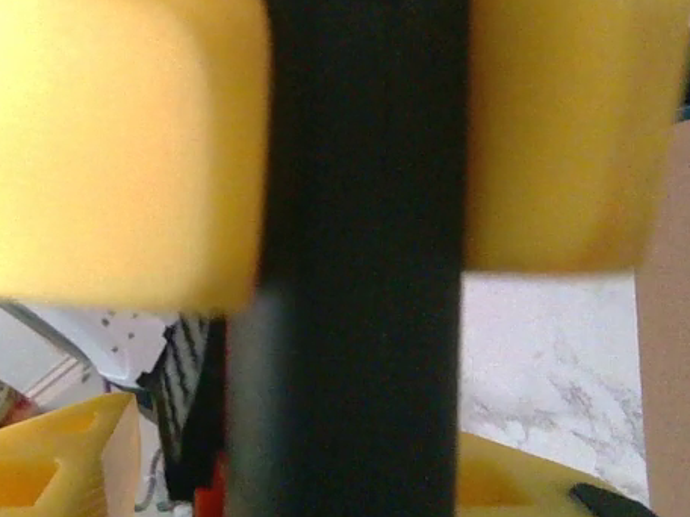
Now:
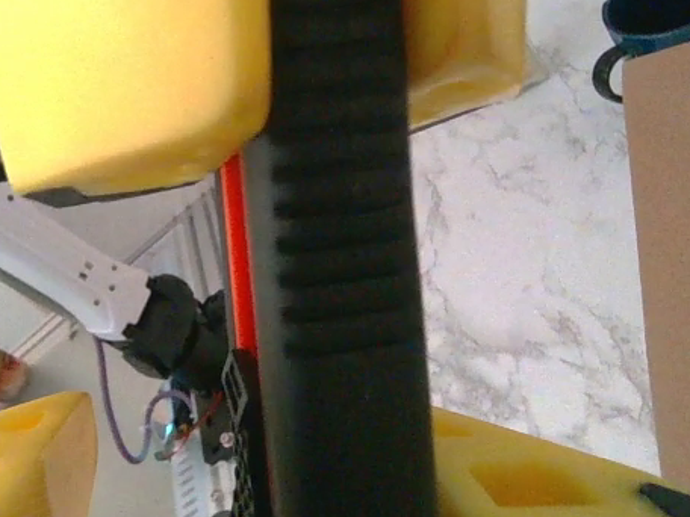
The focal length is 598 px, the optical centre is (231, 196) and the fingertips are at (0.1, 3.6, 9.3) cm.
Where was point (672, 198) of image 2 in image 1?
[674, 272]
